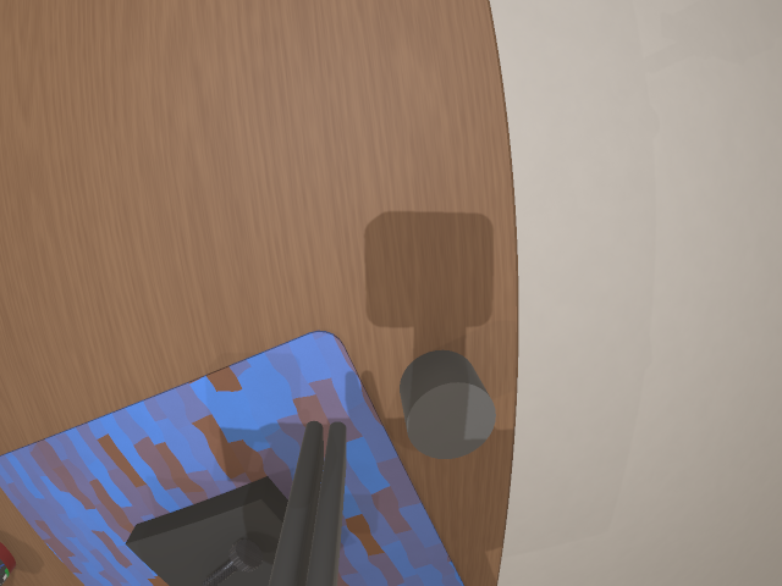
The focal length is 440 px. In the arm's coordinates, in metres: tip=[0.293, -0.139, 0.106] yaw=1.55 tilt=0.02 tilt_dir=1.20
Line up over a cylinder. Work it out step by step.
Cylinder: pixel (445, 405)
Spot straight below the gripper: (339, 325)
Gap right in the picture ~ 0.048 m
Gap up in the picture ~ -0.025 m
Picture right, in the arm's axes = (cos(yaw), sin(yaw)) = (cos(1.55), sin(1.55)) = (0.021, 1.000)
Picture up, in the arm's axes = (-sin(yaw), cos(yaw)) = (-1.000, 0.021)
Move = gap right * picture right + gap up * picture up = 0.048 * (0.021, 1.000) + (-0.025) * (-1.000, 0.021) = (0.026, 0.047) m
New position = tip + move = (0.293, -0.139) + (0.026, 0.047) = (0.319, -0.092) m
Length of the move = sqrt(0.026**2 + 0.047**2) = 0.054 m
Lined up before moving (within 0.02 m)? 0.054 >= 0.02, so no
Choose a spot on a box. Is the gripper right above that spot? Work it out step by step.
Box: pixel (210, 535)
Spot straight below the gripper: (339, 325)
Gap right in the picture ~ -0.077 m
Gap up in the picture ~ -0.128 m
Picture right, in the arm's axes = (cos(yaw), sin(yaw)) = (cos(1.55), sin(1.55)) = (0.021, 1.000)
Picture up, in the arm's axes = (-sin(yaw), cos(yaw)) = (-1.000, 0.021)
Move = gap right * picture right + gap up * picture up = -0.077 * (0.021, 1.000) + (-0.128) * (-1.000, 0.021) = (0.126, -0.080) m
New position = tip + move = (0.293, -0.139) + (0.126, -0.080) = (0.419, -0.219) m
Length of the move = sqrt(0.126**2 + (-0.080)**2) = 0.149 m
Lined up (within 0.02 m)? 0.149 >= 0.02, so no
